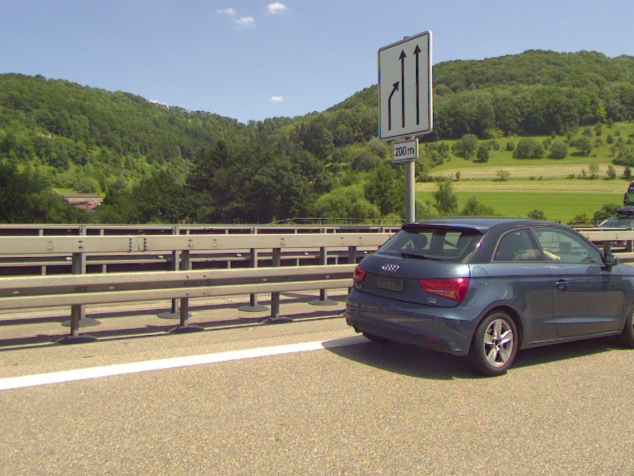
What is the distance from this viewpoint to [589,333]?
6774 millimetres

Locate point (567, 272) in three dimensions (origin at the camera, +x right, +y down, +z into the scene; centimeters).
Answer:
(247, 31, 619)

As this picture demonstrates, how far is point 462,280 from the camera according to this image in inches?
211

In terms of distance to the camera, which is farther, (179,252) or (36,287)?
(179,252)

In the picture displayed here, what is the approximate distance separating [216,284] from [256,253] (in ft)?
7.00

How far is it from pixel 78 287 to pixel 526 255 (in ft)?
15.3

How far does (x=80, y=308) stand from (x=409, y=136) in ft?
19.2

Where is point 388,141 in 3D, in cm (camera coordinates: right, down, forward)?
(123, -162, 1044)

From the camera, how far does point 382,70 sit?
10395 millimetres

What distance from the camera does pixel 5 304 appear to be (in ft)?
18.8

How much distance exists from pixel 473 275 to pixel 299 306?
397 centimetres

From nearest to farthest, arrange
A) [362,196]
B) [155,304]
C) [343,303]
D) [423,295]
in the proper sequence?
1. [423,295]
2. [343,303]
3. [155,304]
4. [362,196]

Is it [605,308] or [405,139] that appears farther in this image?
[405,139]

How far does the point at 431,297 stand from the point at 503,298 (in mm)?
966

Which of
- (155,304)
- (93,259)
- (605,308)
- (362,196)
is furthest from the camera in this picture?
(362,196)

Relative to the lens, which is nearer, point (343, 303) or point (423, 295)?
point (423, 295)

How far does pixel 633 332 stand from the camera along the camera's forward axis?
25.0ft

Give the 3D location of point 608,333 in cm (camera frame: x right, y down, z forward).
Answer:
(316, 99, 689)

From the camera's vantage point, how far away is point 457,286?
17.7 ft

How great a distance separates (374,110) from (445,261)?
580 centimetres

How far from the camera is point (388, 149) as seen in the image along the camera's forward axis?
1046cm

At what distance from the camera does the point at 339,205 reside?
253 ft

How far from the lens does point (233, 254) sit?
912 cm
